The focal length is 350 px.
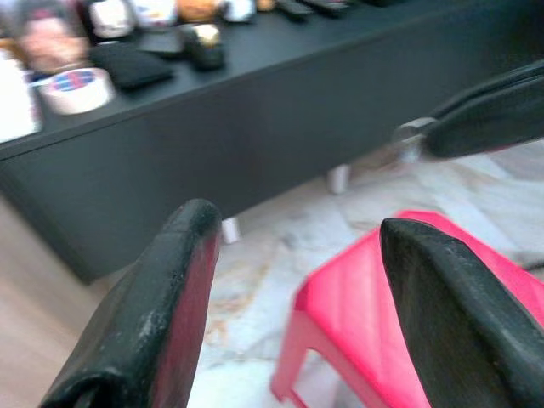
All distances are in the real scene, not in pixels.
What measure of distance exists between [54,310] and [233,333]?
44.0 centimetres

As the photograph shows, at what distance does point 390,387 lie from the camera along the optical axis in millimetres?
377

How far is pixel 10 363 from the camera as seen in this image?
1.633 ft

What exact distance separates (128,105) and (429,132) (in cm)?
51.5

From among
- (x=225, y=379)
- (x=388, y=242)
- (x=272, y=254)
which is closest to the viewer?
(x=388, y=242)

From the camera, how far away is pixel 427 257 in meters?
0.074

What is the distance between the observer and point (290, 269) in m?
1.003

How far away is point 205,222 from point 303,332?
43.9 cm

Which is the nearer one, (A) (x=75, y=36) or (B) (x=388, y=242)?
(B) (x=388, y=242)

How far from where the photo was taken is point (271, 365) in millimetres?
824

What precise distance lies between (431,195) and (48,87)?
1098 millimetres

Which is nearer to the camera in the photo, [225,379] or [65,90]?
[65,90]

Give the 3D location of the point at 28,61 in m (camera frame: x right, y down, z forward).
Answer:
(-0.440, -0.248, 0.614)

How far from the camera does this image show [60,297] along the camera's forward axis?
606 millimetres

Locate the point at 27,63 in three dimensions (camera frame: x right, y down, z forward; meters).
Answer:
(-0.442, -0.246, 0.615)

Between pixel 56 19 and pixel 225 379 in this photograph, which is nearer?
pixel 56 19

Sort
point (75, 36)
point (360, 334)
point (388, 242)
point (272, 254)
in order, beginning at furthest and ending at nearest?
point (272, 254) → point (75, 36) → point (360, 334) → point (388, 242)

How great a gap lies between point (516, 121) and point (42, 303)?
0.632 m

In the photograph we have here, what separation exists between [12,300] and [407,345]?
542 millimetres

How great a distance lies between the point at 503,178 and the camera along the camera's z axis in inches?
47.31

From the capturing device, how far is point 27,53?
1.996 ft

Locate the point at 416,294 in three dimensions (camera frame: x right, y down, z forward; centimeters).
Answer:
(3.2, 2.1, 7.9)

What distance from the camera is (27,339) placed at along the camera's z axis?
0.487 metres
